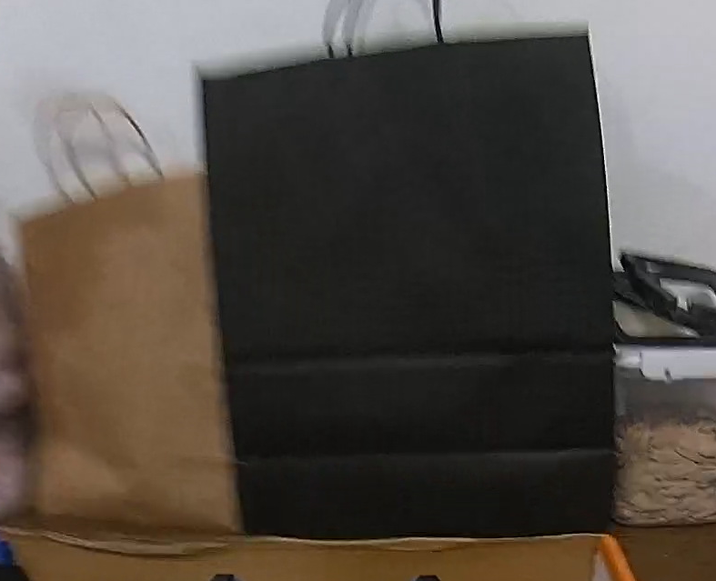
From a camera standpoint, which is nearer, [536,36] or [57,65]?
[536,36]

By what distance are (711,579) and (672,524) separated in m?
0.073

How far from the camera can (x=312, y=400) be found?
1.423 feet

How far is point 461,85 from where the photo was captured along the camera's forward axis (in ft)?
1.297

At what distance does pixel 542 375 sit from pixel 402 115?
0.590 feet

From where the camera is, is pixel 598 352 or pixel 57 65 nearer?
pixel 598 352

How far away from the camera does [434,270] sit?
41.0 cm

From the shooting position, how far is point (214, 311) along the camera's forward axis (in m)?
0.476

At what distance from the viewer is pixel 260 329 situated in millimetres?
437

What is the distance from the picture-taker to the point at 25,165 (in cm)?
56.7

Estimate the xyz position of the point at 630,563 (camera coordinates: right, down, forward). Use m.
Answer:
(0.172, 0.162, 0.371)

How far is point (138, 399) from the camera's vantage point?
1.624 feet

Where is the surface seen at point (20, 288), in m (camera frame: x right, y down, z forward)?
(-0.305, -0.012, 0.566)

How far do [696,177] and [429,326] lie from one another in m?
0.254

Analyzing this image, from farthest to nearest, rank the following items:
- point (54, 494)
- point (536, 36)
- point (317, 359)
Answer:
point (54, 494) → point (317, 359) → point (536, 36)

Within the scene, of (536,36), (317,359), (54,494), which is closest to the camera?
(536,36)

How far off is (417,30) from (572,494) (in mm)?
354

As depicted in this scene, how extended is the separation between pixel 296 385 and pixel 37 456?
28.8 centimetres

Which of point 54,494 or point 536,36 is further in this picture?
point 54,494

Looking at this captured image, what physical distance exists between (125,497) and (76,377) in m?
0.107

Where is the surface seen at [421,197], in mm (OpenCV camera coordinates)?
(38, -57, 407)

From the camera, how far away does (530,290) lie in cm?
40.0

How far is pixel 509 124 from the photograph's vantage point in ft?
1.285
